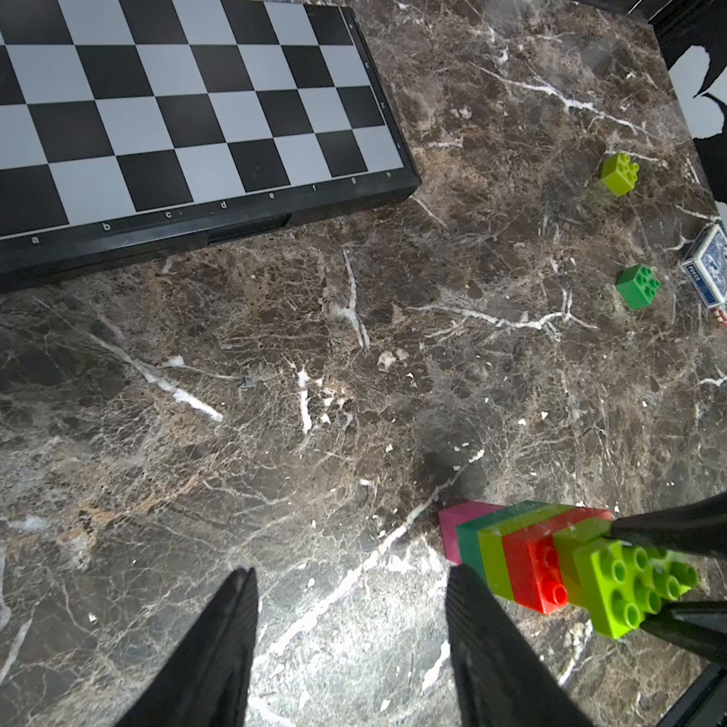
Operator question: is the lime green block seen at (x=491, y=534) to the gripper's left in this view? no
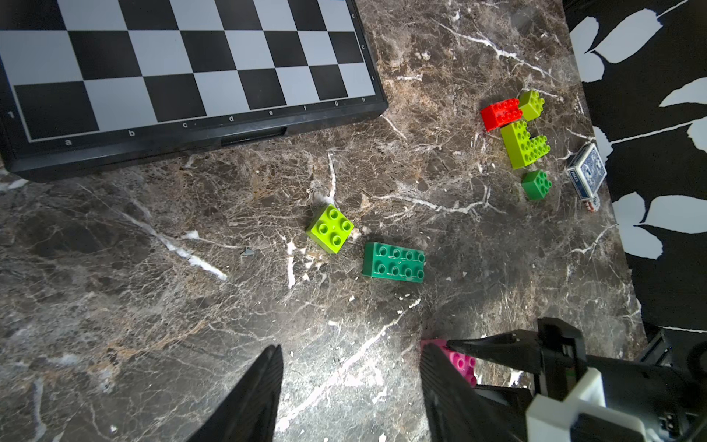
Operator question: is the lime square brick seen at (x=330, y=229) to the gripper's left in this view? yes
